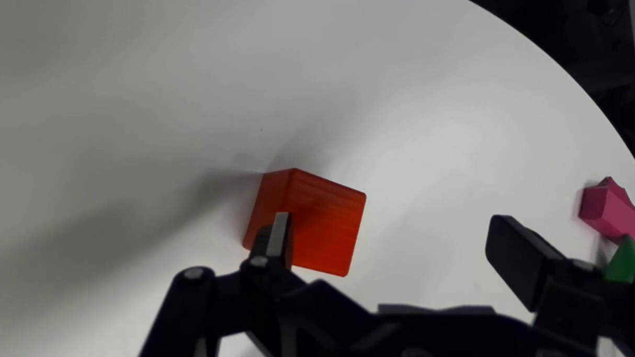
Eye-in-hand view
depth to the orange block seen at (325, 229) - 8.4 in.
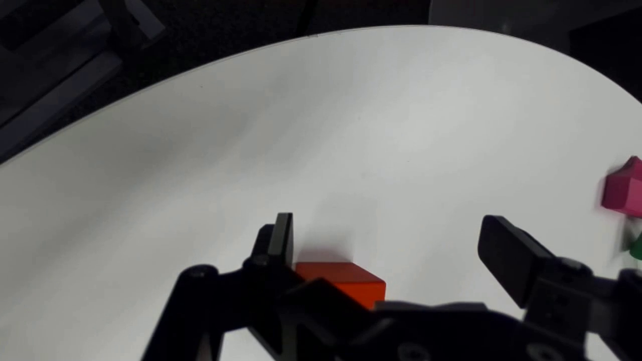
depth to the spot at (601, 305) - 4.6 in.
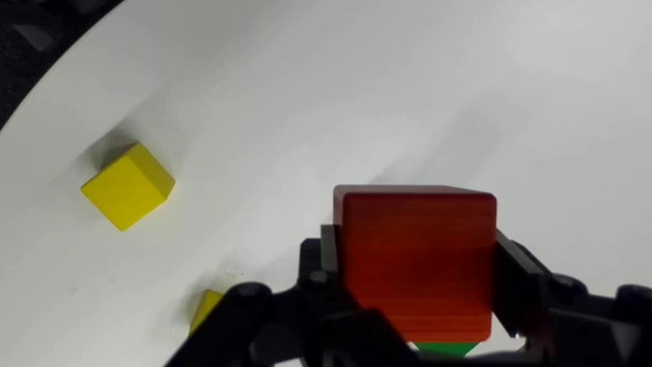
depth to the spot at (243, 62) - 16.3 in.
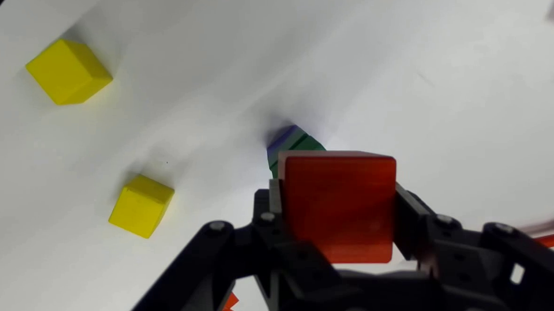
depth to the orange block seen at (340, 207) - 6.0 in.
